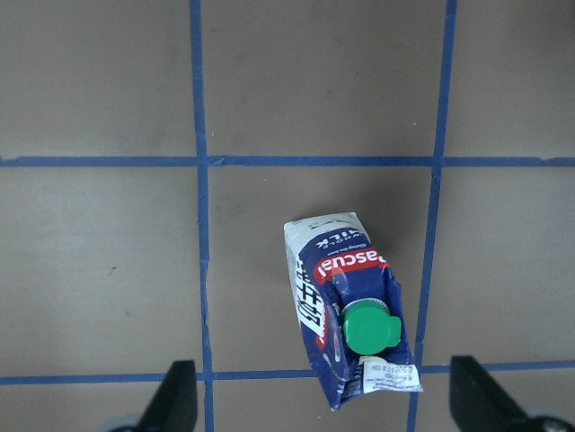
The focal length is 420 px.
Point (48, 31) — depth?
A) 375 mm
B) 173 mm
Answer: A
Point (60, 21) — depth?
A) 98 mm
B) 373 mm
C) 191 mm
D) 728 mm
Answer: B
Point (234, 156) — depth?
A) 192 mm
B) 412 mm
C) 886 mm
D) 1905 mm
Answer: B
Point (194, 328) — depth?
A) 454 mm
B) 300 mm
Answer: A
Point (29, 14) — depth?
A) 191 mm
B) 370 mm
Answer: B
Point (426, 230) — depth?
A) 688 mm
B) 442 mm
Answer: B
